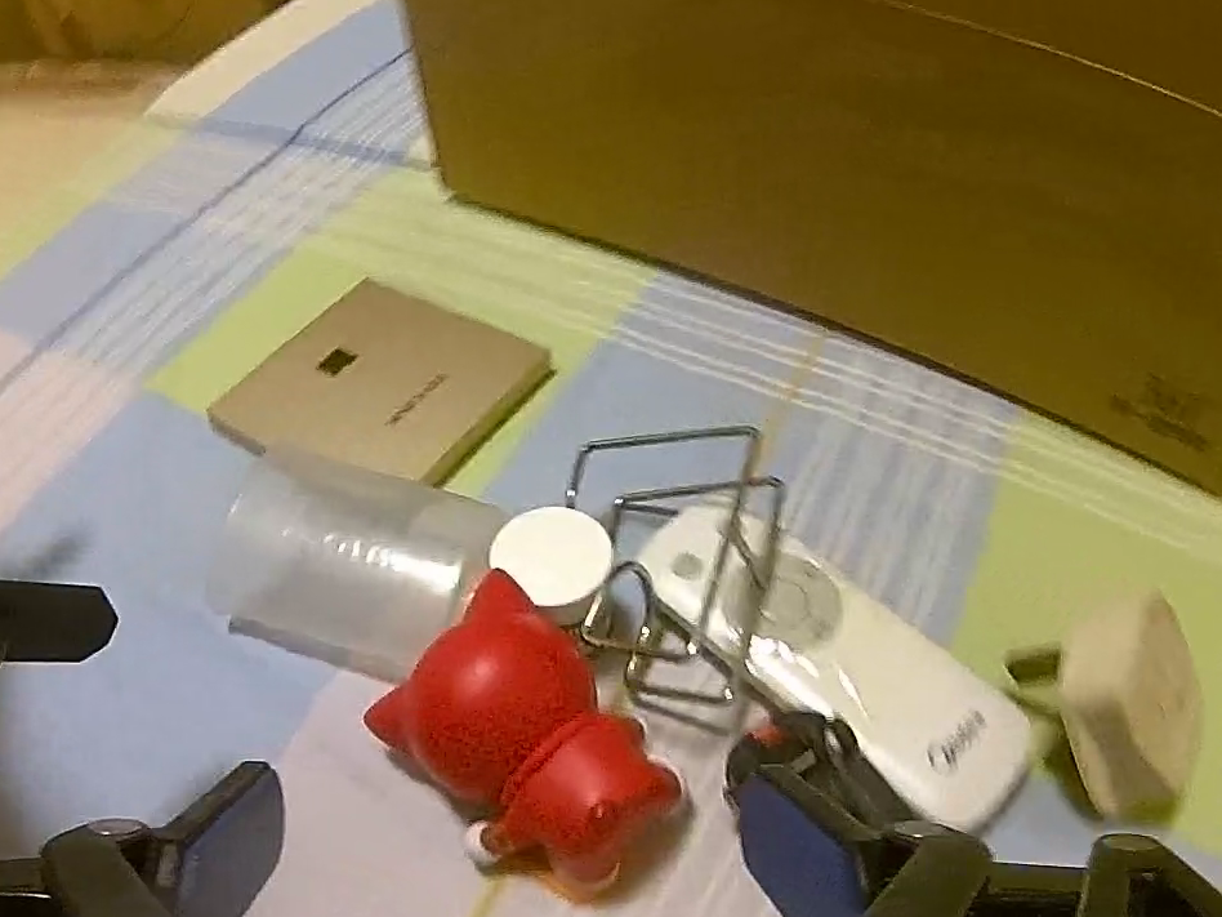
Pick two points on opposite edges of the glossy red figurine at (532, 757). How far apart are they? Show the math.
Actual span ≈ 6.6 cm
Endpoints: (434, 641), (621, 862)
Span in the image = √((621 − 434)² + (862 − 641)²) = 289 px
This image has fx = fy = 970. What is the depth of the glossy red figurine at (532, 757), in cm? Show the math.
Distance from the camera = focal length × actual span / span in the image = 970 × 6.6 / 289 = 22.2 cm
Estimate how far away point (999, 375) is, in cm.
29.2
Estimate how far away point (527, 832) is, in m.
0.209
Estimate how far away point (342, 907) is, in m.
0.223
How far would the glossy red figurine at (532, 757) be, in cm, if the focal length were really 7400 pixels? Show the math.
Distance from the camera = focal length × actual span / span in the image = 7400 × 6.6 / 289 = 169.0 cm
